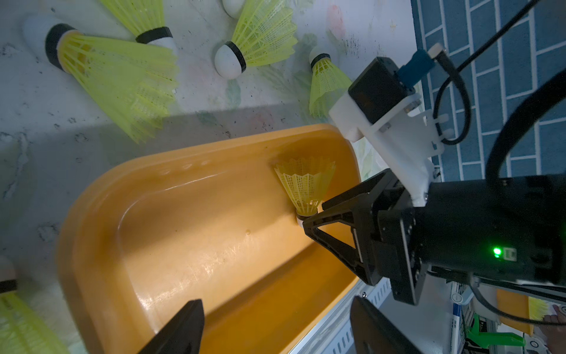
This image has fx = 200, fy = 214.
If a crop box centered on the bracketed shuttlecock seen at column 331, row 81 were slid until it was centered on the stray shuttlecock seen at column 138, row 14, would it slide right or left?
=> left
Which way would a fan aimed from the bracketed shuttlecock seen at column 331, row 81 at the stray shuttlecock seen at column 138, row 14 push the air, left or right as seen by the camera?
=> left
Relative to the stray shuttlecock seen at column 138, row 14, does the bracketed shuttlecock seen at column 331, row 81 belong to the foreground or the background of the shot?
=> the background
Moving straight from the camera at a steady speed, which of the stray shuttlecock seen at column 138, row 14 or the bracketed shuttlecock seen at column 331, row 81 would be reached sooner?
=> the stray shuttlecock
